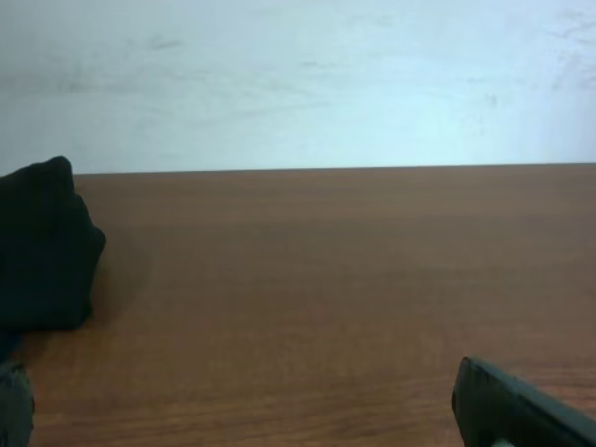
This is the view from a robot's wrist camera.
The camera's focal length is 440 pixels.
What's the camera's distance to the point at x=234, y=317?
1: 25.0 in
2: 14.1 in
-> 2
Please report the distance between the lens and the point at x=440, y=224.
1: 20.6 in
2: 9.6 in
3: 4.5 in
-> 1
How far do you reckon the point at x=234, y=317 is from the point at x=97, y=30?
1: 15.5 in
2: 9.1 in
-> 1
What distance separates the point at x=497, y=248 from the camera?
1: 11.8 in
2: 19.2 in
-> 2
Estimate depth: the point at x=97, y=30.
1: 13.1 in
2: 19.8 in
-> 2
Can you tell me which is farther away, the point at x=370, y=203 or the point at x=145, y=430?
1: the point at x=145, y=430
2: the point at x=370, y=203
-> 2
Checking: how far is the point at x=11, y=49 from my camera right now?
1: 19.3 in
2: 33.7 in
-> 1
